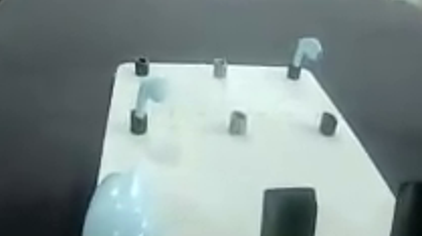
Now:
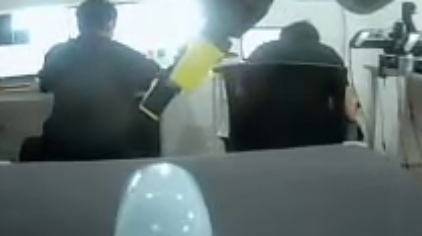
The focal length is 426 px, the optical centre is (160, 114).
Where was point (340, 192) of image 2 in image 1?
[402, 34]
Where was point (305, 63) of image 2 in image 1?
out of view
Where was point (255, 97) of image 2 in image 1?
out of view
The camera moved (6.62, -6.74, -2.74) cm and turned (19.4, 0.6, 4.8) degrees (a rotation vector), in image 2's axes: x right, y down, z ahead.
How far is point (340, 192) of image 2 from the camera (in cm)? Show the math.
Same point in image 1: (402, 34)
Lens distortion: too large to triangulate
Depth ~ 52.1 cm
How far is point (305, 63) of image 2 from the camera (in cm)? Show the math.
Same point in image 1: out of view, so can't triangulate
Depth ~ 144.8 cm
